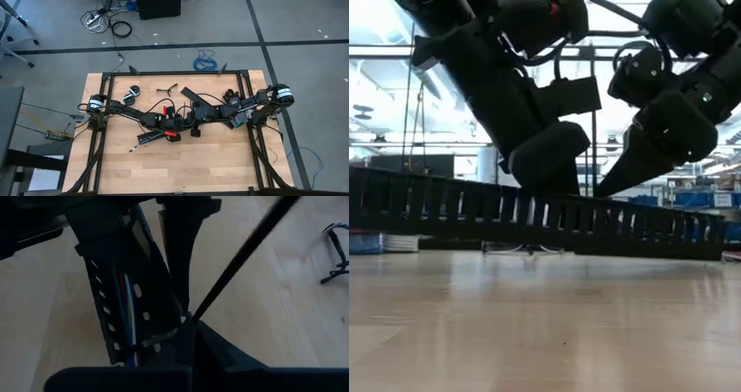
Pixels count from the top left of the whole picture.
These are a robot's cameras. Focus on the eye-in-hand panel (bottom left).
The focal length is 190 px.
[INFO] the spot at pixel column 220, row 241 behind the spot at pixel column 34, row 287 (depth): 59 millimetres
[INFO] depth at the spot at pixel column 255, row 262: 236 millimetres
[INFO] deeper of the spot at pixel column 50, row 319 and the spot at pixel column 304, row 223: The spot at pixel column 304, row 223
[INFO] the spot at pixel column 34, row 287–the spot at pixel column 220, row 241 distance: 220 millimetres
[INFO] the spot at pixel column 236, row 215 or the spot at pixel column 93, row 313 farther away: The spot at pixel column 236, row 215
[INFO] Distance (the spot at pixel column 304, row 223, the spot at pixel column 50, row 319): 361 millimetres
